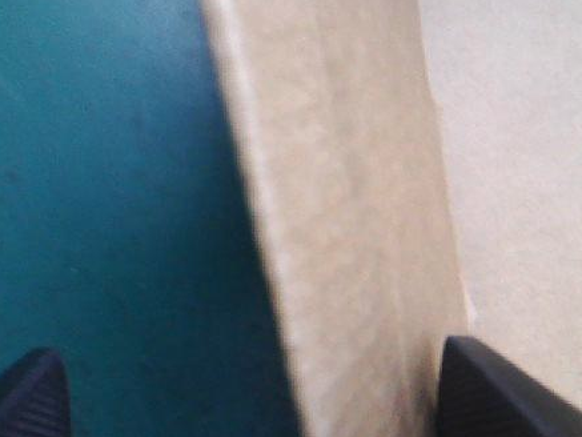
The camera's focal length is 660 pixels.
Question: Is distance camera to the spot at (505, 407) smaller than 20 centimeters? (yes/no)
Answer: Yes.

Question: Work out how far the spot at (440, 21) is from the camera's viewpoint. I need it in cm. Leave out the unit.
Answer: 17.0

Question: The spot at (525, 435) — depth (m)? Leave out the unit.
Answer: 0.090

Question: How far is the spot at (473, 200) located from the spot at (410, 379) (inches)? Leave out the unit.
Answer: 2.9

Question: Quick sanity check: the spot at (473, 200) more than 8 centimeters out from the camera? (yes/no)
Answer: Yes.

